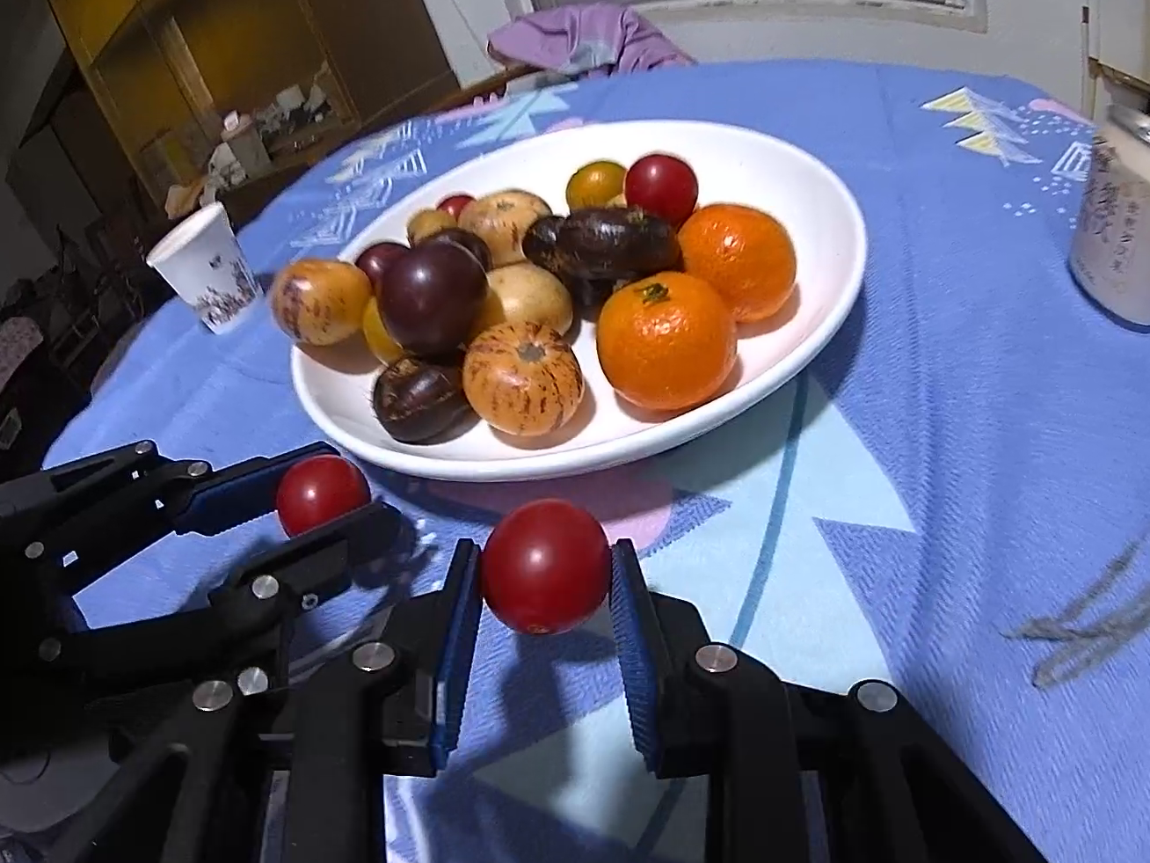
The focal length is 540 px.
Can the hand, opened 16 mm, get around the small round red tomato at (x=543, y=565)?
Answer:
No
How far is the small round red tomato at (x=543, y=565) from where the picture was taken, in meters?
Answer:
0.108 m
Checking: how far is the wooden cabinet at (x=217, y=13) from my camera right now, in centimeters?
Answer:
113.3 cm
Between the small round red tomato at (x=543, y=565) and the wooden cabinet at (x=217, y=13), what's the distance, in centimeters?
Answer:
199.7 cm
